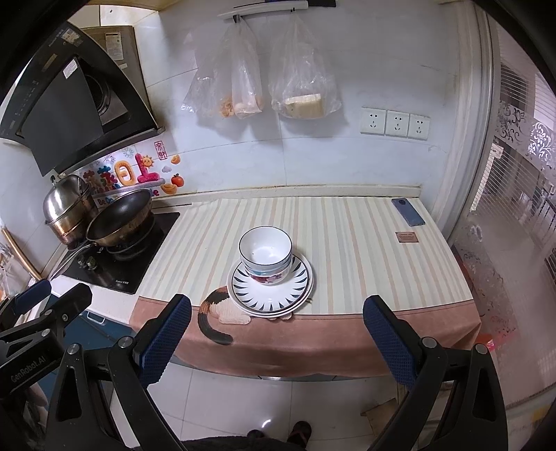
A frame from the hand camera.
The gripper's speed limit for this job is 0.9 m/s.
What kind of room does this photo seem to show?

A kitchen

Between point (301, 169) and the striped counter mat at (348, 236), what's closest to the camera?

striped counter mat at (348, 236)

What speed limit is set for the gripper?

0.9 m/s

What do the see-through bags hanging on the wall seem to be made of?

Thin clear plastic

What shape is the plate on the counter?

The plate is round.

